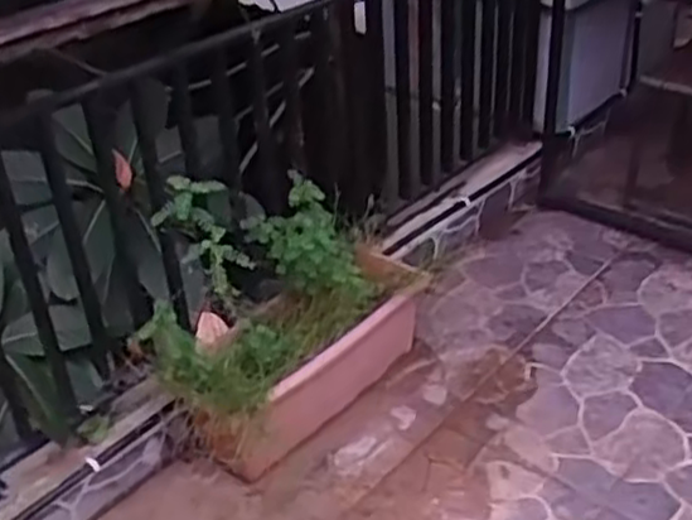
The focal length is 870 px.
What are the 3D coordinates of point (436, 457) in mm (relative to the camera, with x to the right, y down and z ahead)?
(197, 429, 1889)

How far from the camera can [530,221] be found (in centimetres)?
268.1

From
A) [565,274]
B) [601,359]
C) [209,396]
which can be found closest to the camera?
[209,396]

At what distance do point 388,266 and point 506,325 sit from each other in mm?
395

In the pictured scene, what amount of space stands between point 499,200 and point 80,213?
120.9 cm

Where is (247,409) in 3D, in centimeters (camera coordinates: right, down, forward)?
(-18.6, 28.3, 166.1)

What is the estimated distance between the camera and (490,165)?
8.751ft

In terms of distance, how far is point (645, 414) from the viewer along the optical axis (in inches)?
76.41

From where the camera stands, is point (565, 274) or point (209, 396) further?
point (565, 274)

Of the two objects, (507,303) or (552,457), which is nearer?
(552,457)

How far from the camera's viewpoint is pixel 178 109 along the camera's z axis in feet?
6.06

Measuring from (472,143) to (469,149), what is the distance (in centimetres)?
2.8

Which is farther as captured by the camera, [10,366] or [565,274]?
[565,274]

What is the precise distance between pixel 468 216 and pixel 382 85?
48.7 centimetres

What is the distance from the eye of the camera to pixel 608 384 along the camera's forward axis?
80.42 inches

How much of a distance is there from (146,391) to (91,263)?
1.042 ft

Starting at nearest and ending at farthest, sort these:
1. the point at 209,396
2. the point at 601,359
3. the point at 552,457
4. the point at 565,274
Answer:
the point at 209,396 < the point at 552,457 < the point at 601,359 < the point at 565,274

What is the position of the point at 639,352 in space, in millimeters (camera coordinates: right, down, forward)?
(726, 229, 2126)

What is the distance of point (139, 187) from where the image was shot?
82.99 inches

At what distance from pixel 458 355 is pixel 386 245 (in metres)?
0.36

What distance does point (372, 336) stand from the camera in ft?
6.59

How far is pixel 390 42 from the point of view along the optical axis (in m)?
2.09

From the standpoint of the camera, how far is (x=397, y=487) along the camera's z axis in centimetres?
178.6
